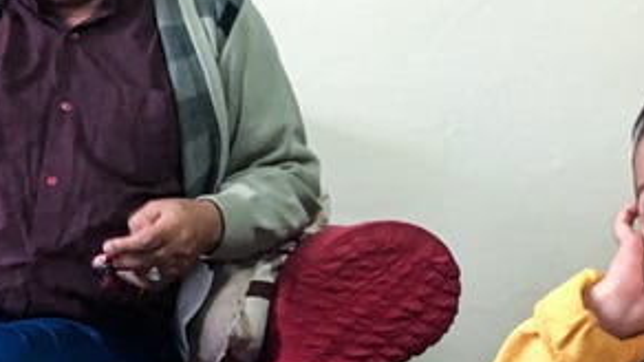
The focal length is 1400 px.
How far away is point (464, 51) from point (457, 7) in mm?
85

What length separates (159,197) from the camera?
201 centimetres

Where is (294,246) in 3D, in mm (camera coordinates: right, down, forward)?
(-39, 92, 1998)

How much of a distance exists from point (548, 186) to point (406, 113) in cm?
31

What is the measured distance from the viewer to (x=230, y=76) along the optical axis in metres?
2.11

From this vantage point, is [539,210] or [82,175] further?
[539,210]

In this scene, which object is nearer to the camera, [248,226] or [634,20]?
[248,226]

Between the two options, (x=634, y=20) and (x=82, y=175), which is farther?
(x=634, y=20)

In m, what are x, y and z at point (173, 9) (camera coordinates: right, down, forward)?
(-0.22, -0.26, 2.11)

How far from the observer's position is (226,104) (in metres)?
2.09

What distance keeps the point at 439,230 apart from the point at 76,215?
92 cm

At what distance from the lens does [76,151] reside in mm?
1971

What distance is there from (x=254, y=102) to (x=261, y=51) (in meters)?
0.08

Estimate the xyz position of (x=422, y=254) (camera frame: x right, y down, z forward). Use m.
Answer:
(0.13, 0.10, 1.83)

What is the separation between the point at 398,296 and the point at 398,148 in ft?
2.81

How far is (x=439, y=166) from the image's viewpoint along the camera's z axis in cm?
267

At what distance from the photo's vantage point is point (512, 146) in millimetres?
2681

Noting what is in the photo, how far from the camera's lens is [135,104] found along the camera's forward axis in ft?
6.63

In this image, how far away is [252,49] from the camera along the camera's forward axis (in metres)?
2.14

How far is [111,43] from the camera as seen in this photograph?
2074 mm

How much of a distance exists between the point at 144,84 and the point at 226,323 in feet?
1.26
